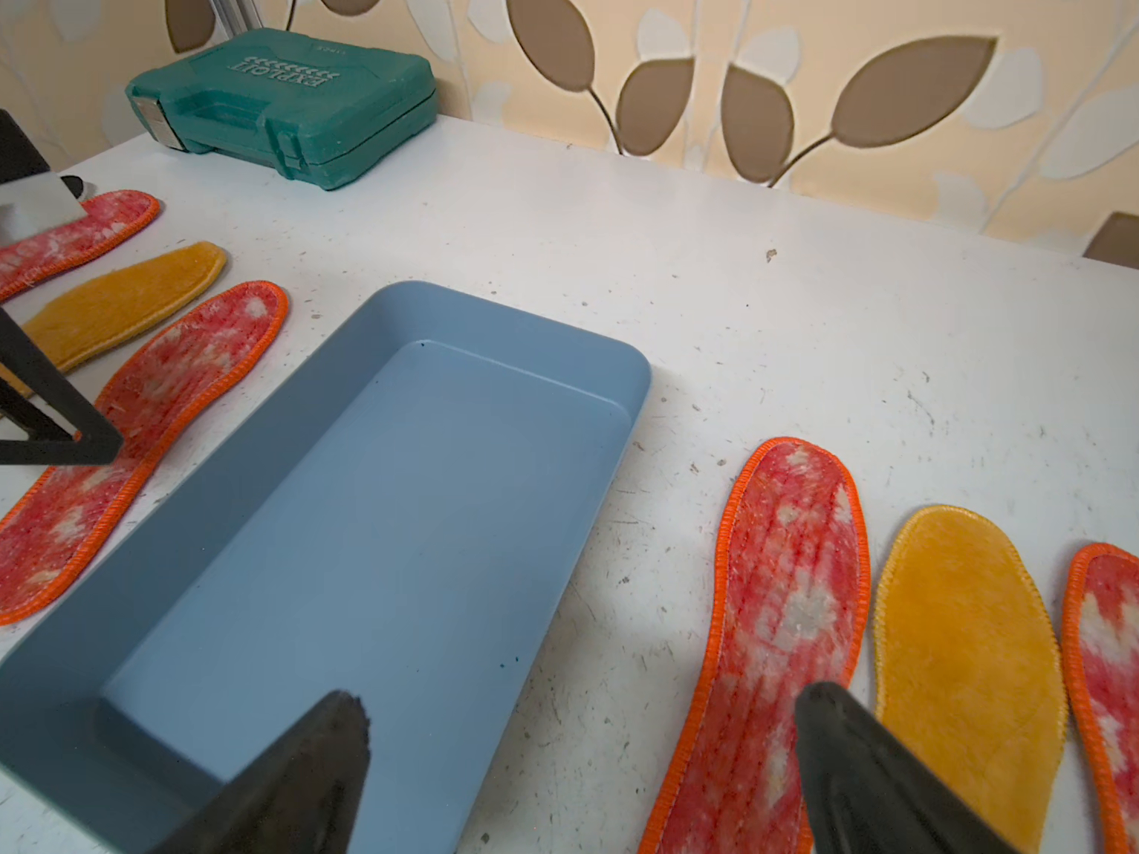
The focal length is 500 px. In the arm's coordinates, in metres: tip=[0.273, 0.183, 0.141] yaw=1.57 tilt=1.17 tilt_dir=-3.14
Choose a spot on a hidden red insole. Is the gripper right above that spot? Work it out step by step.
Hidden red insole: at (44, 543)
Spot straight below the gripper: (576, 810)
Error right in the image ~ -0.277 m
Error up in the image ~ 0.102 m
Image right, in the arm's axes = (cos(yaw), sin(yaw)) = (cos(1.57), sin(1.57)) = (0.001, 1.000)
Image up, in the arm's axes = (-sin(yaw), cos(yaw)) = (-1.000, 0.001)
Move = error right * image right + error up * image up = -0.277 * (0.001, 1.000) + 0.102 * (-1.000, 0.001) = (-0.102, -0.277) m
New position = tip + move = (0.273, 0.183) + (-0.102, -0.277) = (0.171, -0.094) m
Length of the move = sqrt((-0.102)**2 + (-0.277)**2) = 0.295 m
Lined up (within 0.02 m)? 0.295 >= 0.02, so no
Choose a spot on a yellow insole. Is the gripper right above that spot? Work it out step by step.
Yellow insole: at (965, 644)
Spot straight below the gripper: (576, 810)
Error right in the image ~ 0.179 m
Error up in the image ~ 0.060 m
Image right, in the arm's axes = (cos(yaw), sin(yaw)) = (cos(1.57), sin(1.57)) = (0.001, 1.000)
Image up, in the arm's axes = (-sin(yaw), cos(yaw)) = (-1.000, 0.001)
Move = error right * image right + error up * image up = 0.179 * (0.001, 1.000) + 0.060 * (-1.000, 0.001) = (-0.060, 0.179) m
New position = tip + move = (0.273, 0.183) + (-0.060, 0.179) = (0.213, 0.362) m
Length of the move = sqrt((-0.060)**2 + 0.179**2) = 0.189 m
Lined up (within 0.02 m)? 0.189 >= 0.02, so no
